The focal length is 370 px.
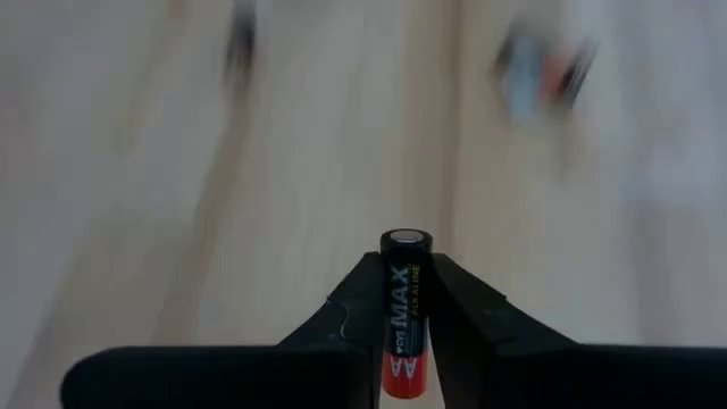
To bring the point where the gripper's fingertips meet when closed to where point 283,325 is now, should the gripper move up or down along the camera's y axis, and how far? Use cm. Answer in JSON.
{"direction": "down", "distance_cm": 3.8}

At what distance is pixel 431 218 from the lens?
0.686 feet

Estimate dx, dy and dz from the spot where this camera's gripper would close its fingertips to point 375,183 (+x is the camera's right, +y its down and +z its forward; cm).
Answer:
(-0.6, -3.2, 10.2)

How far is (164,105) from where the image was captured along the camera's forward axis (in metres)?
0.206

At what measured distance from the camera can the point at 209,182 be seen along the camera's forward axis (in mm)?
194

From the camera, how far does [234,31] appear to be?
233mm

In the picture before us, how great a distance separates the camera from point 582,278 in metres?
0.212

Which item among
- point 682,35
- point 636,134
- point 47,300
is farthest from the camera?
point 682,35

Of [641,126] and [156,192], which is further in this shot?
[641,126]

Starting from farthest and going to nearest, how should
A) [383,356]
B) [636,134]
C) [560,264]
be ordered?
1. [636,134]
2. [560,264]
3. [383,356]

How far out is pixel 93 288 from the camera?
167 mm

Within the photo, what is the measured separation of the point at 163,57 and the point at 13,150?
8.9 cm

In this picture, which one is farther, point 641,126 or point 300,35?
point 641,126

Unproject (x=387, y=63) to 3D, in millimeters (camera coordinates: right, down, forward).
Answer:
(14, -96, 245)

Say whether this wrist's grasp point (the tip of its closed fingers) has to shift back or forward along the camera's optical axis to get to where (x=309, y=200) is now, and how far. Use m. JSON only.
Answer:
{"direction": "forward", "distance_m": 0.091}

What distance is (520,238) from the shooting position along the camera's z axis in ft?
0.705

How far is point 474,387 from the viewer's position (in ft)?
0.213

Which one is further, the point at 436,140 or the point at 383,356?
the point at 436,140

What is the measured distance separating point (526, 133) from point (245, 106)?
0.179 m

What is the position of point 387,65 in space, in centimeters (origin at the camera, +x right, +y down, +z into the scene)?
(1.4, -9.4, 24.4)

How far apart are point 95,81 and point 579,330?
302 mm

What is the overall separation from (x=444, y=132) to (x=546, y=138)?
73mm

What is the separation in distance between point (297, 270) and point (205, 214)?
5.6 centimetres

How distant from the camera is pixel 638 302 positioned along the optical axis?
0.213m

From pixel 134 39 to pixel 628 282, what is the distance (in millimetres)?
328

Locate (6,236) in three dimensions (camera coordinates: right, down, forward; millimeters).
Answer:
(-167, 14, 169)

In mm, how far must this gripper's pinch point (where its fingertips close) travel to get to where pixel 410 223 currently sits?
98
